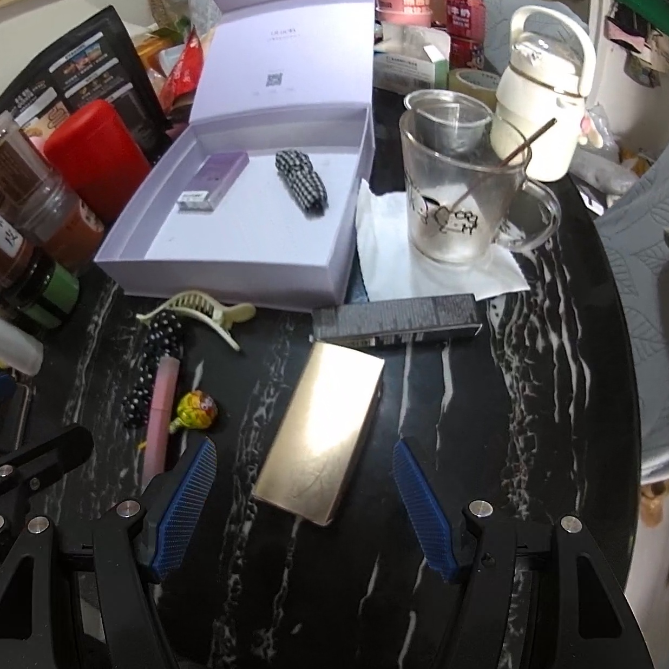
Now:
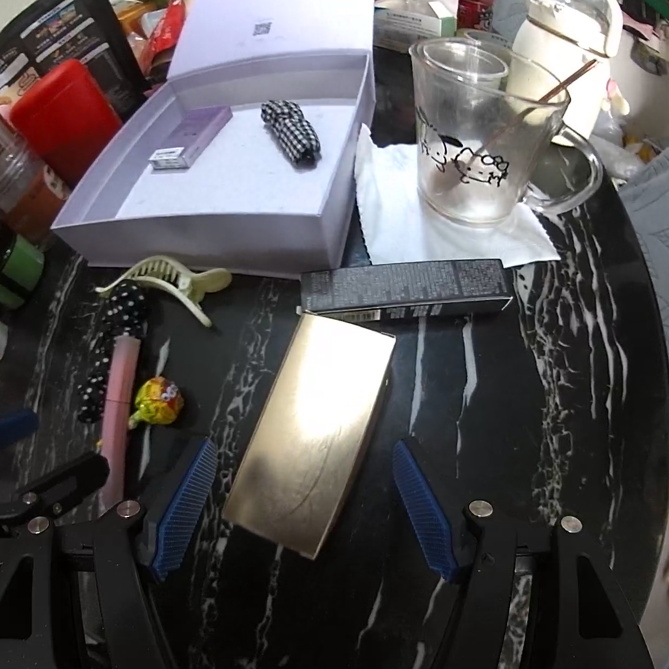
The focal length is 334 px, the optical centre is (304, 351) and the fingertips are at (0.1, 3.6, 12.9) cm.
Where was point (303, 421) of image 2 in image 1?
[315, 422]
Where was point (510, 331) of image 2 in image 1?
[482, 352]
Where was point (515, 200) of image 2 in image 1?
[488, 242]
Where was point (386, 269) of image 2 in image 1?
[379, 305]
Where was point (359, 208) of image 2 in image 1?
[359, 253]
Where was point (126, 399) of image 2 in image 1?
[168, 408]
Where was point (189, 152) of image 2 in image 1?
[213, 196]
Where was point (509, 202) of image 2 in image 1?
[483, 244]
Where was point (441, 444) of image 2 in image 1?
[425, 444]
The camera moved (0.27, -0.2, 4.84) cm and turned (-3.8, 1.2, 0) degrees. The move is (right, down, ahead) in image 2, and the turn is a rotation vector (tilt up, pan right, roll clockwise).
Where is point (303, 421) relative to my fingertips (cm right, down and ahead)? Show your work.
In image 1: (315, 422)
Lens distortion: small
With the camera's turn undone = (315, 422) rotated by (3.8, -1.2, 0) degrees = (308, 399)
Parallax in y = 399 - 421 = -22 px
Pixels from centre = 399 - 351 = 48 px
Depth = (focal length * move down - pixels from centre * move ahead) / parallax = (334 * (-0.2) - 48 * 4.84) / (-22) = (-66.8 - 232.32) / (-22) = -299.12 / (-22) = 13.6 cm
Right of the camera = (x - centre x) * depth / focal length = (303 - 304) * 13.6 / 334 = 0.0 cm
Down from the camera = (y - centre y) * depth / focal length = (421 - 351) * 13.6 / 334 = 2.9 cm
Offset = (right, down, depth) - fingertips = (0.0, 2.9, 13.6) - (0.1, 3.6, 12.9) = (-0.1, -0.7, 0.7) cm
Would the fingertips close on that exact spot? maybe
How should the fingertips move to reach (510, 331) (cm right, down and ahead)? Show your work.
In image 1: (482, 352)
Lens distortion: too large to triangulate
Depth by eye ≈ 16.5 cm
Right of the camera ≈ 11.7 cm
Down from the camera ≈ -1.2 cm
Offset = (right, down, depth) - fingertips = (11.7, -1.2, 16.5) - (0.1, 3.6, 12.9) = (11.6, -4.8, 3.6) cm
Would the fingertips close on that exact spot? no
